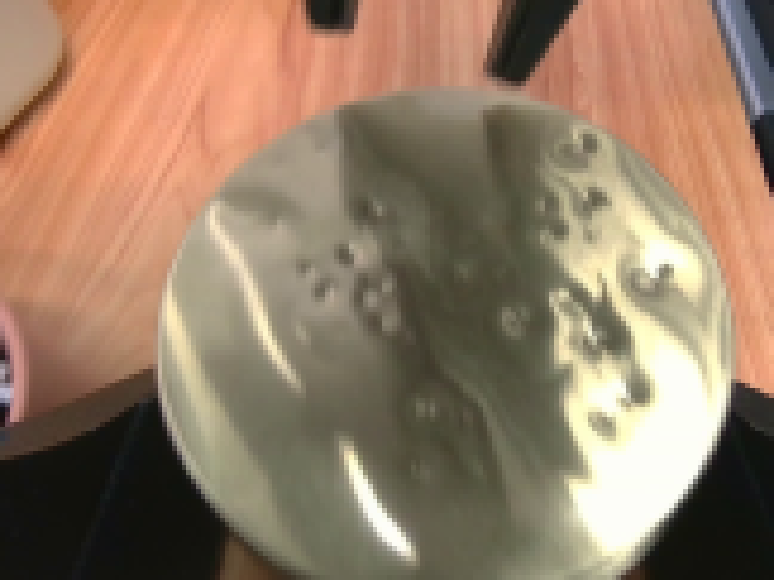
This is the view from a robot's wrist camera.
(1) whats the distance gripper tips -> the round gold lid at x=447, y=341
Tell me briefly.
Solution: 7.3 centimetres away.
